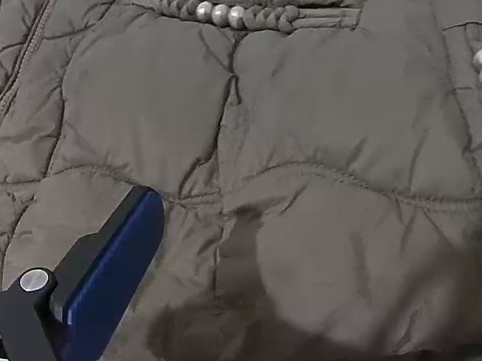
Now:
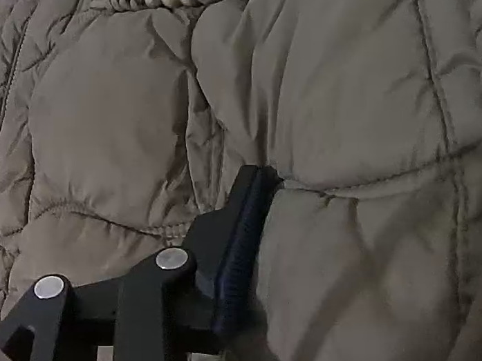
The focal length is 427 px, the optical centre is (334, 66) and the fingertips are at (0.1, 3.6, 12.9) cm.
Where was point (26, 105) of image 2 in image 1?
[57, 72]
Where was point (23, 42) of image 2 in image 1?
[46, 10]
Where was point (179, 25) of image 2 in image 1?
[225, 41]
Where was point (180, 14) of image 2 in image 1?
[226, 33]
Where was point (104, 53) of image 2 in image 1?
[157, 49]
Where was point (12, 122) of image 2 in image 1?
[40, 83]
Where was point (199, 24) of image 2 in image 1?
[242, 44]
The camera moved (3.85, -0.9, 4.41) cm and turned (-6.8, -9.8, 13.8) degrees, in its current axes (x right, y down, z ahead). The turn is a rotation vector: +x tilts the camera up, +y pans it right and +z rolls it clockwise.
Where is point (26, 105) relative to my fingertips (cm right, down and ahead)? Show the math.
In image 1: (57, 72)
Lens distortion: too large to triangulate
Estimated depth ≈ 16.5 cm
Right of the camera ≈ -14.8 cm
Down from the camera ≈ 1.9 cm
From the fingertips = (right, down, depth) − fingertips = (-14.8, 1.9, 16.5) − (0.1, 3.6, 12.9) = (-14.9, -1.7, 3.6) cm
Between the fingers? no
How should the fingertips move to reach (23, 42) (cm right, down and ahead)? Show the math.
In image 1: (46, 10)
Lens distortion: too large to triangulate
Estimated depth ≈ 20.6 cm
Right of the camera ≈ -18.7 cm
Down from the camera ≈ -1.4 cm
From the fingertips = (right, down, depth) − fingertips = (-18.7, -1.4, 20.6) − (0.1, 3.6, 12.9) = (-18.8, -5.0, 7.7) cm
Between the fingers? no
